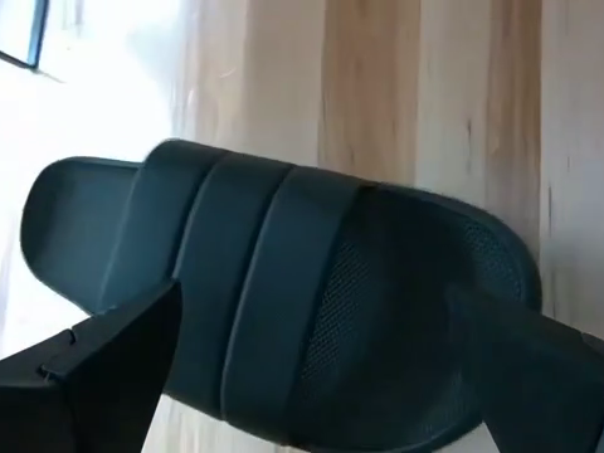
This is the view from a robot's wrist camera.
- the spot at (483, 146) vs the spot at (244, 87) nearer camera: the spot at (483, 146)
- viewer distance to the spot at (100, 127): 25 cm
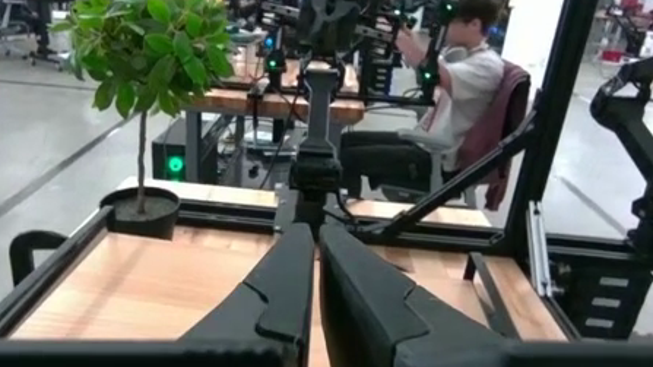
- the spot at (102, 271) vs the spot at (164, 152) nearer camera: the spot at (102, 271)
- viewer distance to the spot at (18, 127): 357 cm
